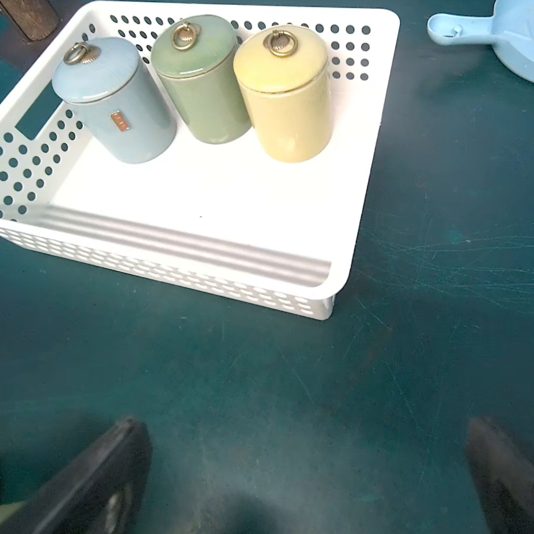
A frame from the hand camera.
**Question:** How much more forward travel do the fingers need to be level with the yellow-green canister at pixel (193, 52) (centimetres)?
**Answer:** roughly 28.5 cm

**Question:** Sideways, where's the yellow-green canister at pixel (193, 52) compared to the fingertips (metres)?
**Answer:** left by 0.098 m

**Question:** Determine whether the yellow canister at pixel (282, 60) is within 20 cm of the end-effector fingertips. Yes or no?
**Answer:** no

